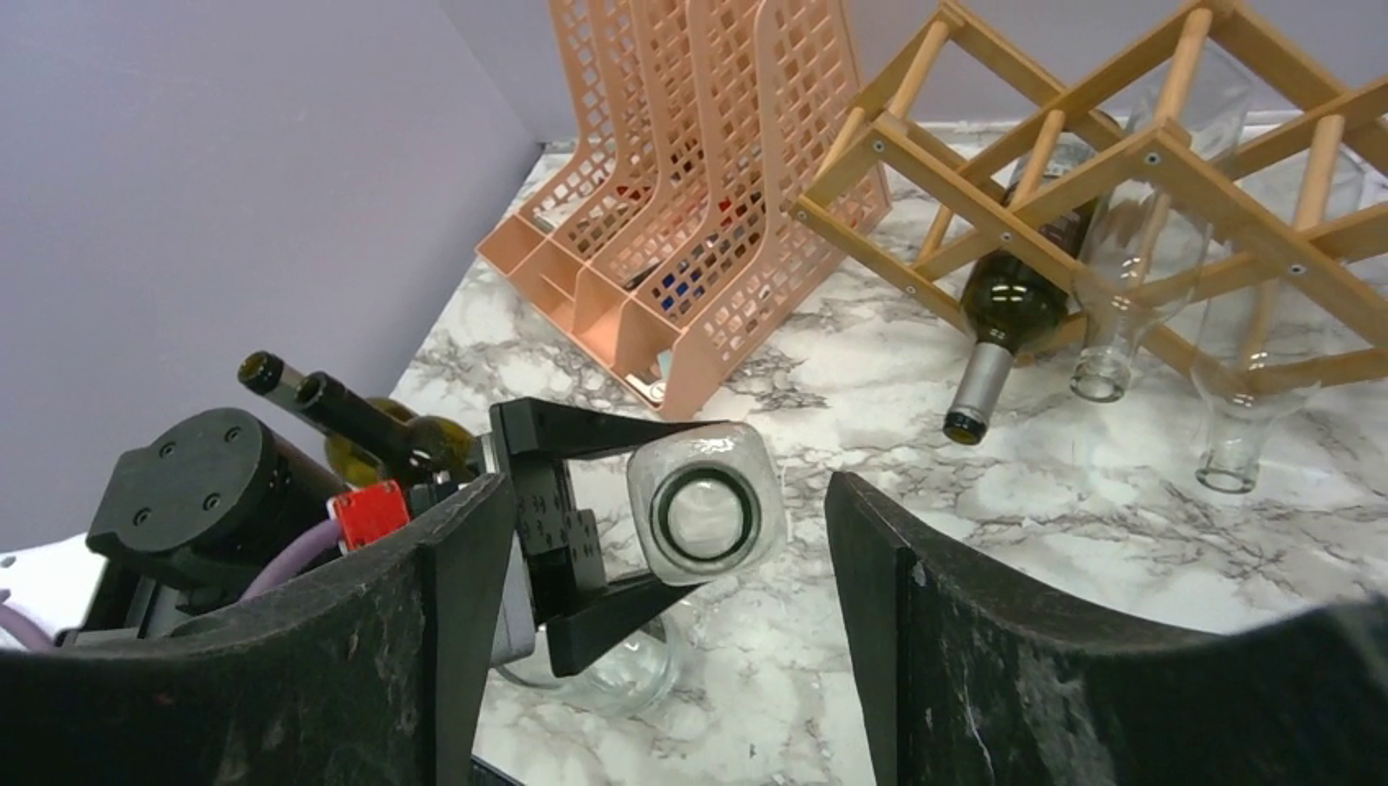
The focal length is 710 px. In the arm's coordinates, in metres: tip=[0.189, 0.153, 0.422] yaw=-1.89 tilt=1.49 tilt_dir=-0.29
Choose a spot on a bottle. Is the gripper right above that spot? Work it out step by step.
Bottle: at (1013, 303)
Going straight down, the gripper lands at: (924, 760)
Error right in the image ≈ 0.125 m
Error up in the image ≈ 0.269 m
Image right, in the arm's axes = (cos(yaw), sin(yaw)) = (cos(-1.89), sin(-1.89)) = (-0.314, -0.949)
Image up, in the arm's axes = (-sin(yaw), cos(yaw)) = (0.949, -0.314)
Move = error right * image right + error up * image up = 0.125 * (-0.314, -0.949) + 0.269 * (0.949, -0.314) = (0.216, -0.203) m
Goal = tip + move = (0.189, 0.153) + (0.216, -0.203) = (0.405, -0.050) m
Length of the move = sqrt(0.216^2 + (-0.203)^2) = 0.296 m
Lined up (within 0.02 m)? 0.296 >= 0.02, so no
